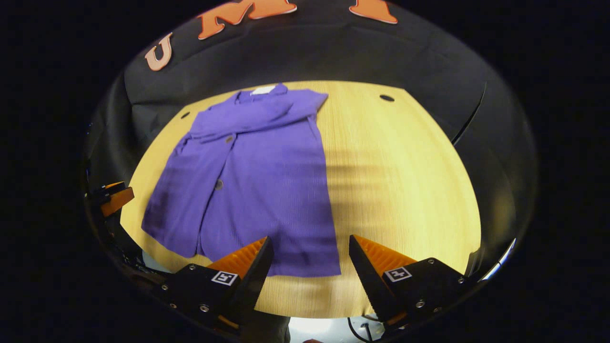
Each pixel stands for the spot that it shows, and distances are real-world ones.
Distance (point column 426, row 162, point column 391, row 72): 17.9 in
Distance (point column 229, row 212, point column 302, row 200): 4.6 in
Distance (point column 402, row 136, point column 330, row 238): 11.7 in
point column 330, row 238 camera range: 7.4 in
